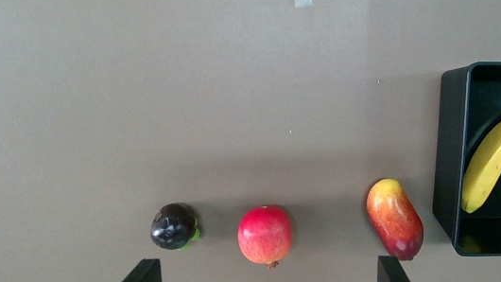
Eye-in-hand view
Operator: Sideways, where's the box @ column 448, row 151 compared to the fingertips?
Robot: right: 216 mm
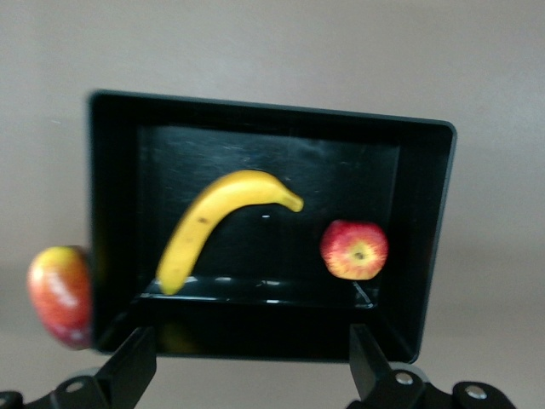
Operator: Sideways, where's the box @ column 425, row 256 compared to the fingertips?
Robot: right: 159 mm
